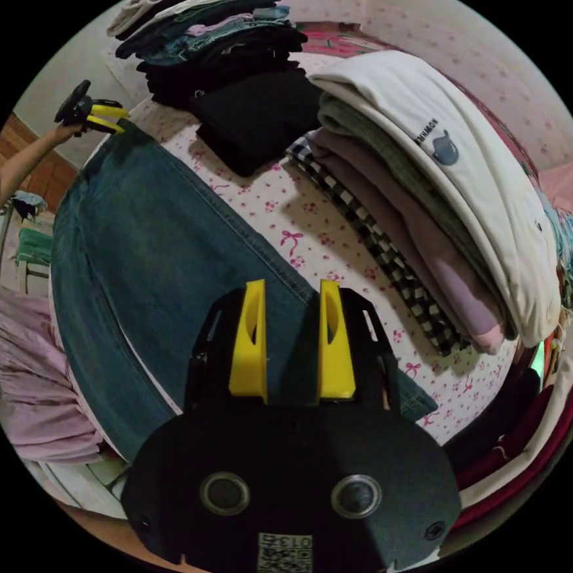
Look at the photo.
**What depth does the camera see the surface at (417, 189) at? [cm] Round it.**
Depth: 12 cm.

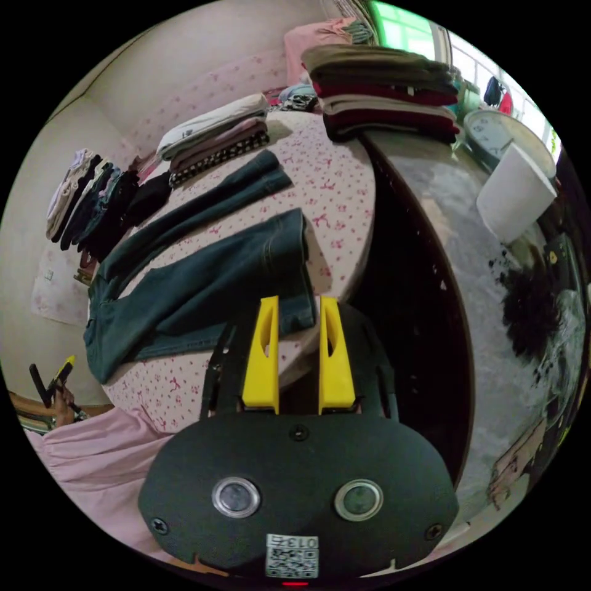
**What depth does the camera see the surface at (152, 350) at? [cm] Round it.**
Depth: 28 cm.

